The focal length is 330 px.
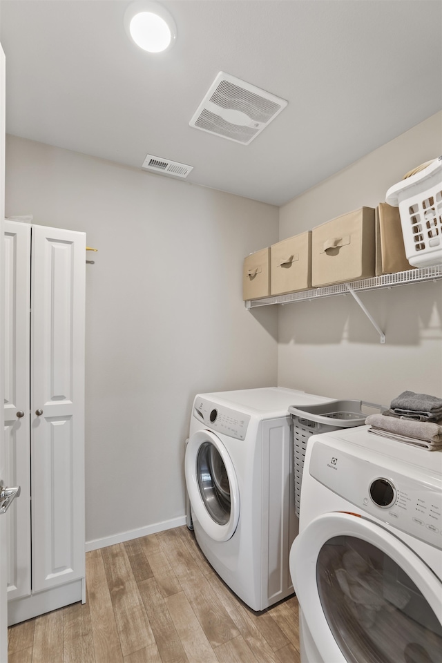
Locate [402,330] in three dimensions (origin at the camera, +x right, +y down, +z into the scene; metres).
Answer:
(0.96, -0.01, 1.76)

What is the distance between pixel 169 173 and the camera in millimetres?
2234

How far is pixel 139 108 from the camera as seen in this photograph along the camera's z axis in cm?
163

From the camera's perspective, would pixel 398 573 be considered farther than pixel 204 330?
No

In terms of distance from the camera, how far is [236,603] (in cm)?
165

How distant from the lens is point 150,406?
7.35 ft

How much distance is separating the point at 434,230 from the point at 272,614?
1.84 m

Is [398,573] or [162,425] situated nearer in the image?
[398,573]

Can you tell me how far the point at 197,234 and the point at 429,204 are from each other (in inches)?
60.3

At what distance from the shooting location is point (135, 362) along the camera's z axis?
2.19 m

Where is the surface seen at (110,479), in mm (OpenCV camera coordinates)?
(-700, 942, 2117)

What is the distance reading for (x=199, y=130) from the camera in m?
1.77

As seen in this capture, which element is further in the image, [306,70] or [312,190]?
[312,190]

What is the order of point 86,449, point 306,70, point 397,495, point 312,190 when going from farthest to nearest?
point 312,190 → point 86,449 → point 306,70 → point 397,495

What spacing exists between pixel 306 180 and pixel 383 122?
2.20ft

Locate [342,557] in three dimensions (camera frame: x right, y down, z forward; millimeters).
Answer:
(393, 728, 1072)

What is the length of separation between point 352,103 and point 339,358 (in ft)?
4.54

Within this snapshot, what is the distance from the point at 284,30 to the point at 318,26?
122 mm

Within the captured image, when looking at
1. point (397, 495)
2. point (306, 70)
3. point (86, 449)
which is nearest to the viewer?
point (397, 495)

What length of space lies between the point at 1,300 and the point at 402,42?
167 cm

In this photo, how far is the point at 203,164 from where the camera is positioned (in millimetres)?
2131

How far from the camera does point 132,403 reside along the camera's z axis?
2.18m

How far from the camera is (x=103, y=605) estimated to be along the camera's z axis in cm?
164
